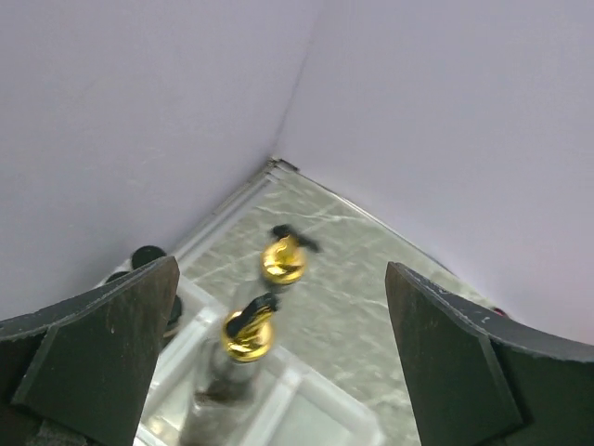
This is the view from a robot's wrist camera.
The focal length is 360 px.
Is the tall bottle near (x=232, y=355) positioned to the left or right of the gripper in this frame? Left.
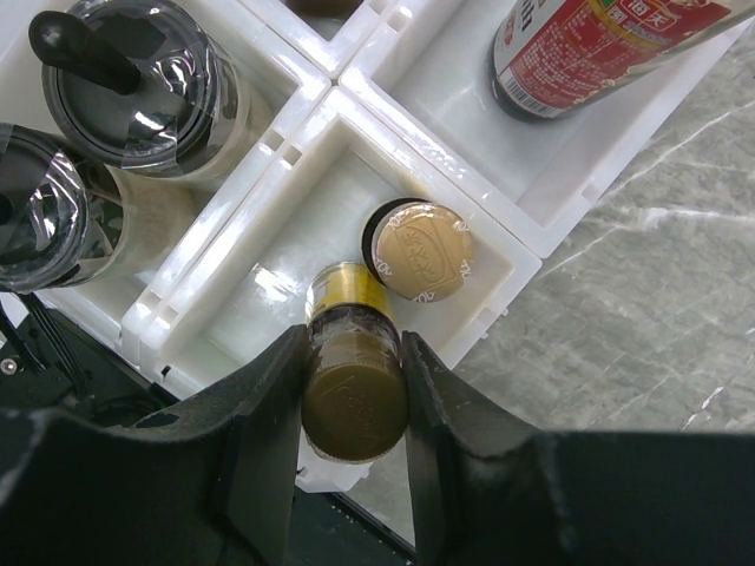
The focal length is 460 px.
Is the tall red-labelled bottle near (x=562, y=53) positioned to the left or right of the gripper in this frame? Right.
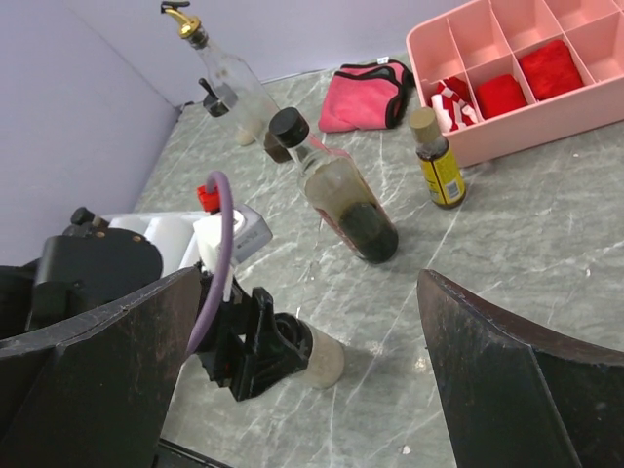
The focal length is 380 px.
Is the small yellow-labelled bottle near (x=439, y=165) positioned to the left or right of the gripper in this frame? Right.
